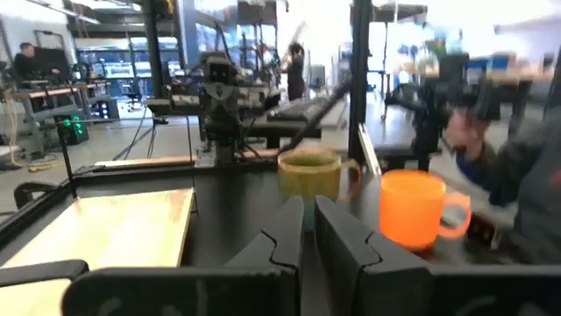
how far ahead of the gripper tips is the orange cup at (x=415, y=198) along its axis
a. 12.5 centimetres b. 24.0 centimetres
b
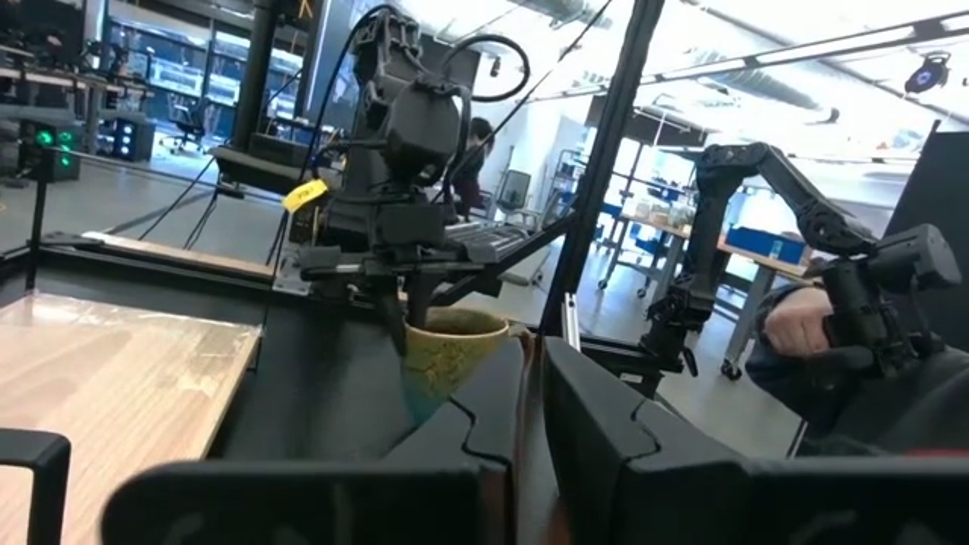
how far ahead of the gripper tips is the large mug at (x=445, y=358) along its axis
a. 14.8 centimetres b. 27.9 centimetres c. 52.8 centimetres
b
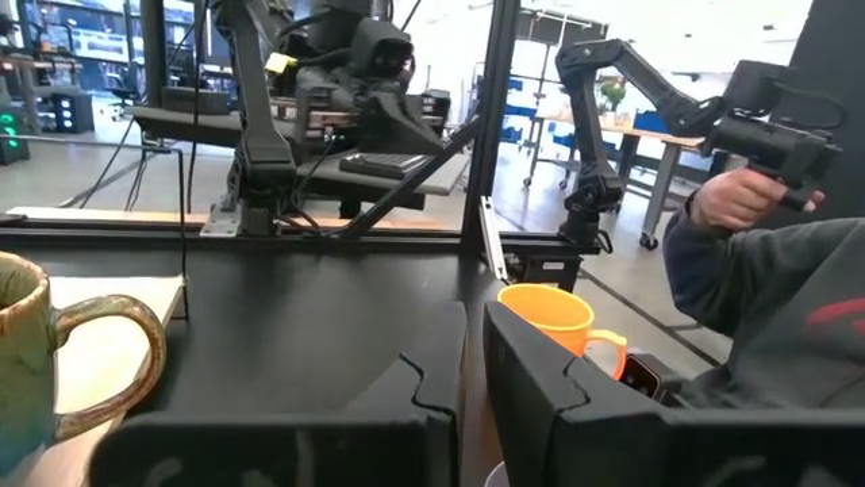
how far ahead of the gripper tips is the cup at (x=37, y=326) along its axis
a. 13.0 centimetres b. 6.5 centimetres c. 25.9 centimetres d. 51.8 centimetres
b
